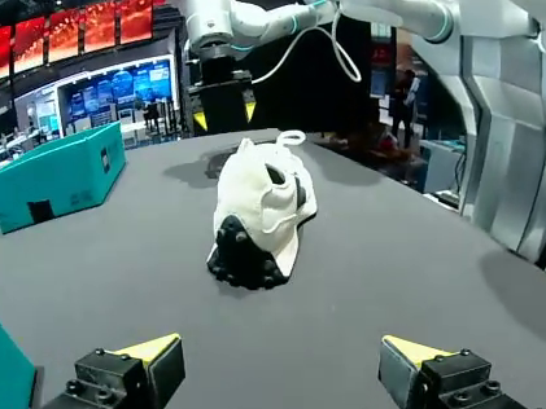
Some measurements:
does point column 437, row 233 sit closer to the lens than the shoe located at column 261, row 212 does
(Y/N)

N.

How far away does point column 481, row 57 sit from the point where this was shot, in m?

0.401 m.

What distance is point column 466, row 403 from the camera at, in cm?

4.3 cm.

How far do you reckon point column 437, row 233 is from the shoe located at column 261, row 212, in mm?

278 mm.

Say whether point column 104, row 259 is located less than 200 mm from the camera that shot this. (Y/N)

N.

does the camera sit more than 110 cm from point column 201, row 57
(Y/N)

N.

